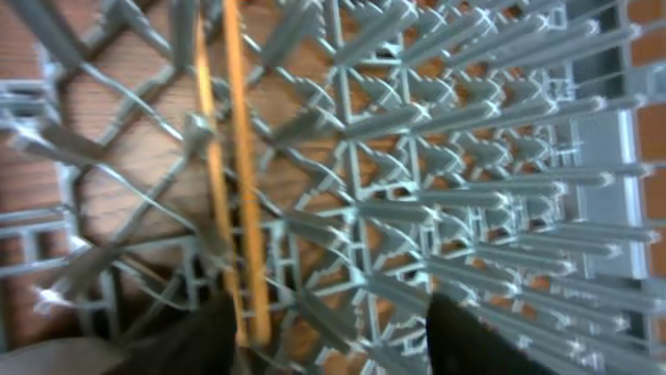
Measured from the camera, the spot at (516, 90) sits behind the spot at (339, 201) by 5.4 cm.
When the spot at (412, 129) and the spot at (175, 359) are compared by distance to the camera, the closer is the spot at (175, 359).
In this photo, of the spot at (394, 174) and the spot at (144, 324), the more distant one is the spot at (394, 174).
